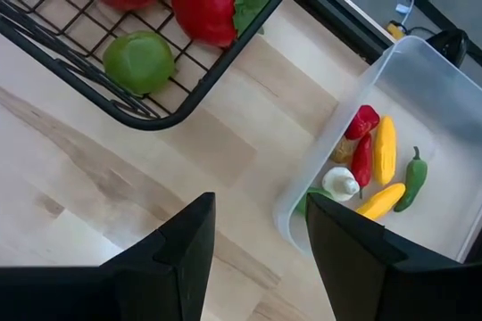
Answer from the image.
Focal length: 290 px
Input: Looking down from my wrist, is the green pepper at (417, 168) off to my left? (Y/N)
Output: N
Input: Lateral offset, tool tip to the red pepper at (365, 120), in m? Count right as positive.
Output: 0.099
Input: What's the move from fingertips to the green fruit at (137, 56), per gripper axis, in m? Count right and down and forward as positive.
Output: (-0.084, -0.051, 0.123)
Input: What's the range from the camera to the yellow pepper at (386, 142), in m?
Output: 0.263
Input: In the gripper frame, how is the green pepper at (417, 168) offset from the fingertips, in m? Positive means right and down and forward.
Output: (0.154, 0.047, 0.153)
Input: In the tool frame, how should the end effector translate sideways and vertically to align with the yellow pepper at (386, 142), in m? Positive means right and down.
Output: (0.122, 0.023)
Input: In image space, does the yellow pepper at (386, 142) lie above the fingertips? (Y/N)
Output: Y
